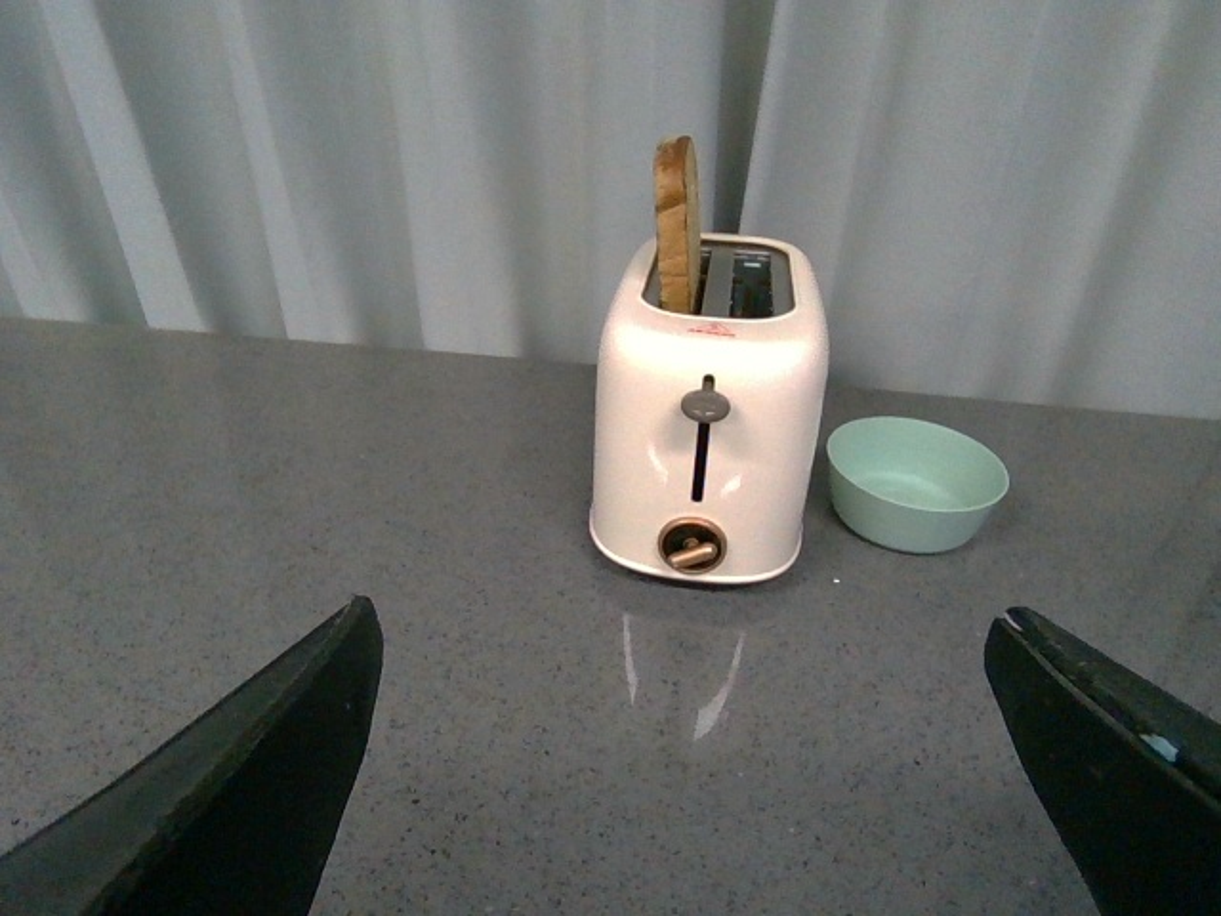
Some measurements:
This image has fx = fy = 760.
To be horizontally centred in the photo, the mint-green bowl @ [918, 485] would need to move left.
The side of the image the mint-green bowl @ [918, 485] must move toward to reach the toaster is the left.
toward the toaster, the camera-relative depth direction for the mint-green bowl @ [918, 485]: closer
